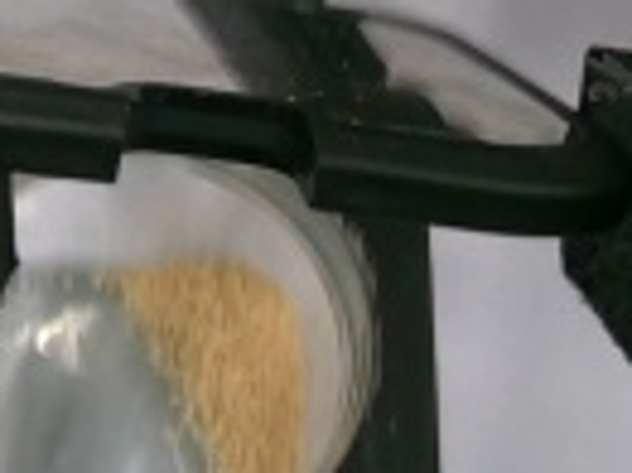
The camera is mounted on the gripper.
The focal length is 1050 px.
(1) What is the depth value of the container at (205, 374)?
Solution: about 21.4 centimetres
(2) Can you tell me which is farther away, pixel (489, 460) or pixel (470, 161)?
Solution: pixel (489, 460)
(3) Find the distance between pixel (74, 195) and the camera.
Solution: about 22.1 centimetres
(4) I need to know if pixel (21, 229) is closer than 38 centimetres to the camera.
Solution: yep
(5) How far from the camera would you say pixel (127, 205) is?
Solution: about 22.3 centimetres
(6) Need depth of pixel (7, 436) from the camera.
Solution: about 20.1 centimetres
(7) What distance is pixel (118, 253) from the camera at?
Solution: about 21.9 centimetres
